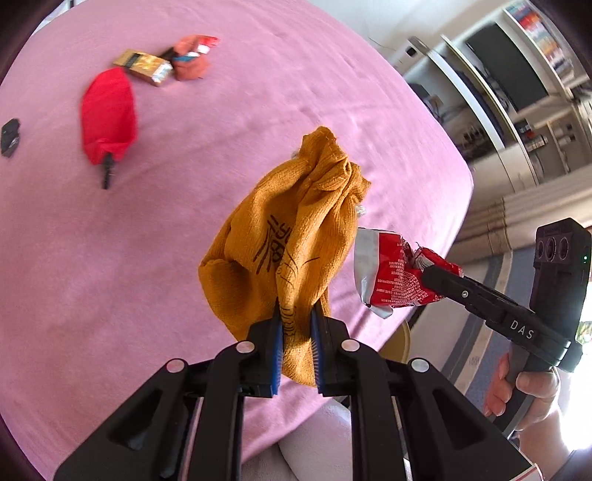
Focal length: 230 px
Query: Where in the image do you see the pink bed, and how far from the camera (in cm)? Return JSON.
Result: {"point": [222, 110], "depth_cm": 26.6}
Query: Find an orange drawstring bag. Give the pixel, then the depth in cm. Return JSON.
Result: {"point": [288, 237], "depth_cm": 10.0}
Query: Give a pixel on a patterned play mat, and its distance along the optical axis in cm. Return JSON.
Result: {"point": null, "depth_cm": null}
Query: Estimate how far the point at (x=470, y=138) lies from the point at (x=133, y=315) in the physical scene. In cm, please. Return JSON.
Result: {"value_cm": 173.5}
